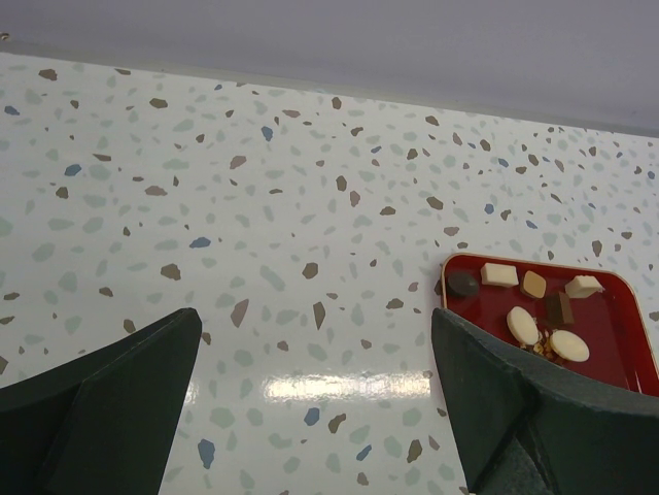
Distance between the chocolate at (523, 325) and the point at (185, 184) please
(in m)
Around 0.373 meters
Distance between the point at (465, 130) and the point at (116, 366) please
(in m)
Around 0.527 meters
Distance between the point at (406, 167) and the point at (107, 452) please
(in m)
Around 0.441 meters
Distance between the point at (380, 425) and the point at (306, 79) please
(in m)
Around 0.412 meters
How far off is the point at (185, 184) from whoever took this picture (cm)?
Around 41.0 centimeters
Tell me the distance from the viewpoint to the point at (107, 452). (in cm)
Around 8.7 centimeters
